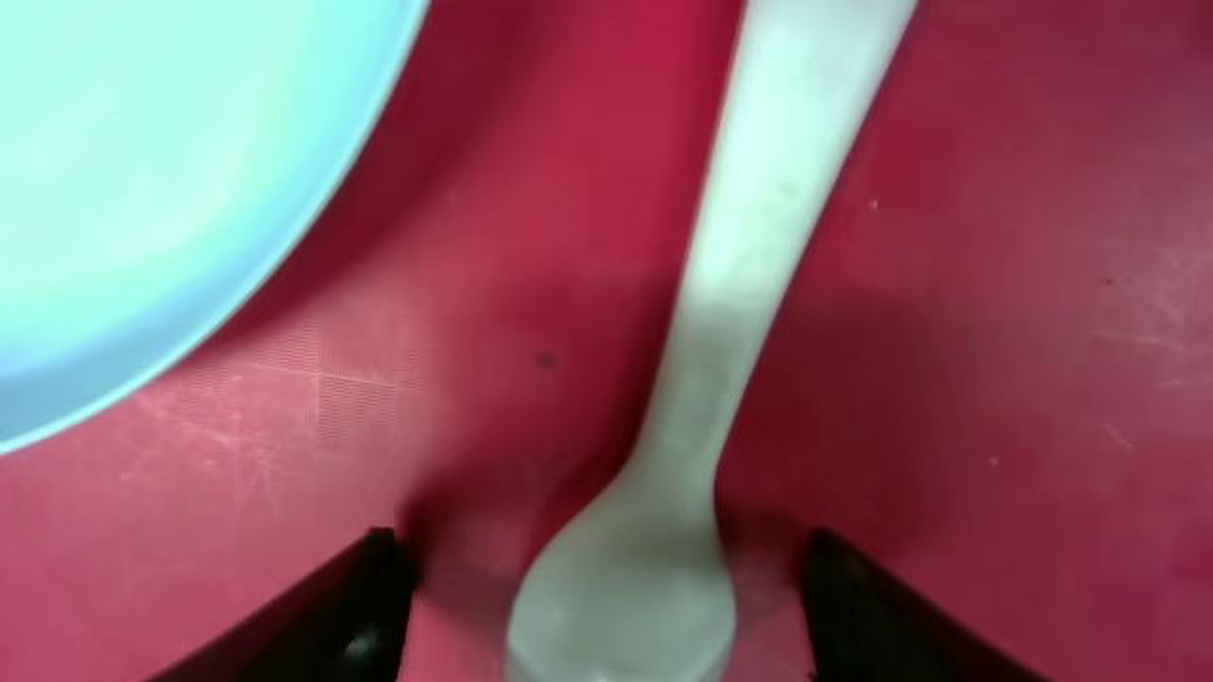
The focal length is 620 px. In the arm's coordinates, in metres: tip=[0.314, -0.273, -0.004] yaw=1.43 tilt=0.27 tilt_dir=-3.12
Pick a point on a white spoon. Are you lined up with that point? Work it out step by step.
White spoon: at (620, 618)
Where the gripper would land: (601, 560)
Offset right in the picture ≈ 0.003 m
Offset up in the picture ≈ -0.010 m
Picture right, in the arm's axes = (cos(yaw), sin(yaw)) = (cos(1.43), sin(1.43)) = (0.140, 0.990)
Picture up, in the arm's axes = (-sin(yaw), cos(yaw)) = (-0.990, 0.140)
Move = offset right × picture right + offset up × picture up = 0.003 × (0.140, 0.990) + (-0.010) × (-0.990, 0.140) = (0.010, 0.002) m
Target = tip + move = (0.314, -0.273) + (0.010, 0.002) = (0.324, -0.271) m
Distance to move = √(0.010² + 0.002²) = 0.010 m
Lined up (within 0.02 m)? 0.010 < 0.02, so yes
